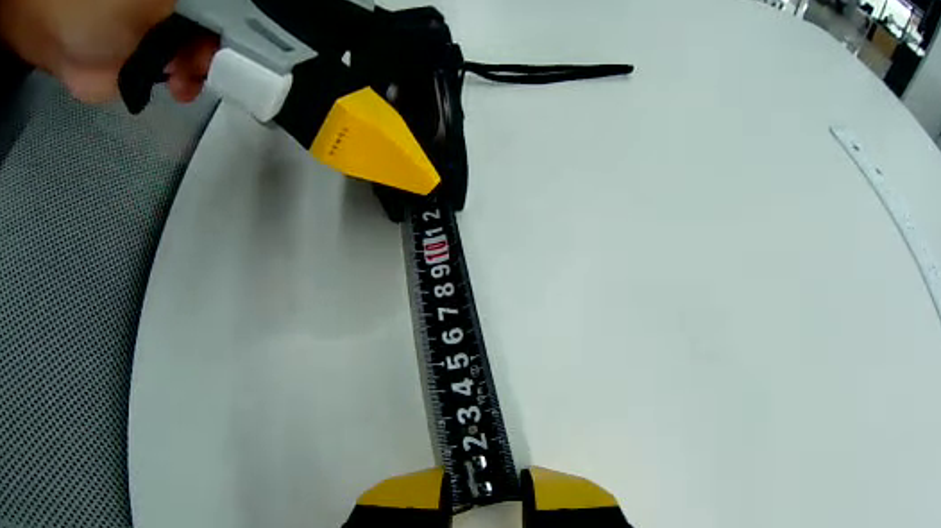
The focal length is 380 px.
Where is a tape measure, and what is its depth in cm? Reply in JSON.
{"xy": [467, 423], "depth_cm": 11.9}
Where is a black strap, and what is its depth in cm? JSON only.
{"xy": [526, 74], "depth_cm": 23.4}
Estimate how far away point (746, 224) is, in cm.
17.2
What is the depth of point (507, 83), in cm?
23.1
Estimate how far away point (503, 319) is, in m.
0.151
